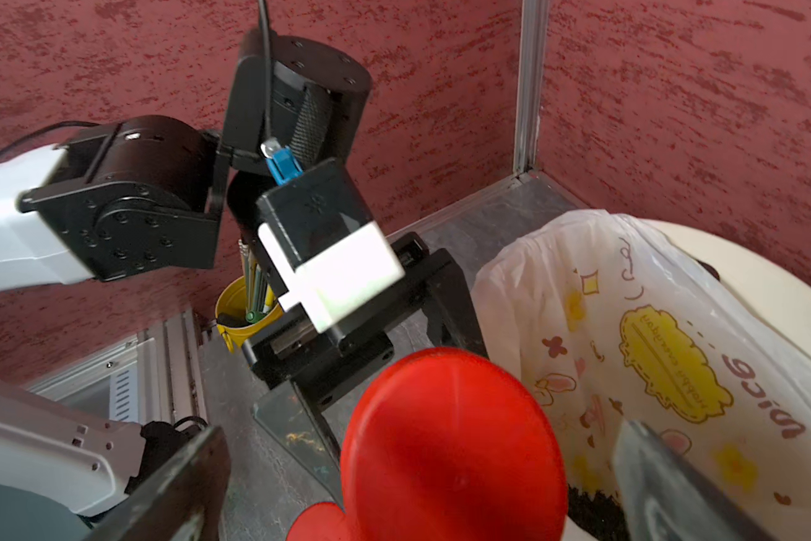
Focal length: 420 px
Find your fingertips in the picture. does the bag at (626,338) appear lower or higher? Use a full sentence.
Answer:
In the picture, the bag at (626,338) appears higher than the fingertips.
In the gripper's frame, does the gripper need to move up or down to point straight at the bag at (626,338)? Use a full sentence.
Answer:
For pointing at the bag at (626,338), the required vertical shift in the gripper's own frame is down.
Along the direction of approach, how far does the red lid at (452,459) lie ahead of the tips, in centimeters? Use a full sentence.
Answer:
The fingertips would draw even with the red lid at (452,459) after a forward move of 1.1 cm.
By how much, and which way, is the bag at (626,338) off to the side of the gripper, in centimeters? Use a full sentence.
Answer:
Compared with the fingertips, the bag at (626,338) sits off to the side by 19.0 cm to the right.
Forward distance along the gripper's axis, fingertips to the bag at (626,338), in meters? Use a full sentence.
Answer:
Moving straight along its axis, the tool tip reaches the level of the bag at (626,338) after 0.238 m.
